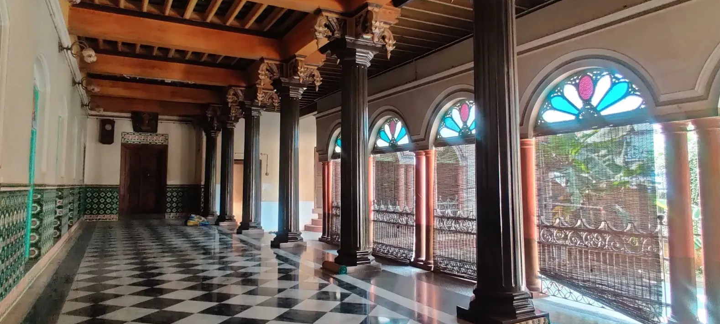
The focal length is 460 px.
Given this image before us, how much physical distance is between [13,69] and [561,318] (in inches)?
214

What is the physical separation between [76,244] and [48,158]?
114 inches

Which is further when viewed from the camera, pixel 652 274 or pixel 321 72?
pixel 321 72

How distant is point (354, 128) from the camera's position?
5.99 meters

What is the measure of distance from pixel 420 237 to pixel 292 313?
5171 millimetres

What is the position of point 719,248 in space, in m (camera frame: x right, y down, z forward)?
(3.51, 0.84, 4.55)

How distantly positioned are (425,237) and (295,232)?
2.39m

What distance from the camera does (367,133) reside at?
19.8ft

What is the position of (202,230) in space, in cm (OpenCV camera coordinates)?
(-360, 157, 1066)

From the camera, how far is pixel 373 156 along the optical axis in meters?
10.5

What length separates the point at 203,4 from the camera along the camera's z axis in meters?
7.07

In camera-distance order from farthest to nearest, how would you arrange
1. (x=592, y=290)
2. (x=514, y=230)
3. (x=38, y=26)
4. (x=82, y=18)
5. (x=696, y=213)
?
1. (x=696, y=213)
2. (x=82, y=18)
3. (x=592, y=290)
4. (x=38, y=26)
5. (x=514, y=230)

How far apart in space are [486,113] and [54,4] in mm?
4944

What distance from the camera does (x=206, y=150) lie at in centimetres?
1366

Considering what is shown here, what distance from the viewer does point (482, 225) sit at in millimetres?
3719

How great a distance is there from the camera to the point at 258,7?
266 inches

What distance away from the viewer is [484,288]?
3.62 m

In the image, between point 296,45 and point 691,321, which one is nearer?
point 691,321

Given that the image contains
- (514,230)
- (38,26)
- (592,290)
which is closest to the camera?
(514,230)

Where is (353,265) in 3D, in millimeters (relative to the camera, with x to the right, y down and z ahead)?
(-76, 1269, 5742)

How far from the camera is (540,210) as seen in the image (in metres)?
6.45

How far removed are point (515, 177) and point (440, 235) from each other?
15.5 feet
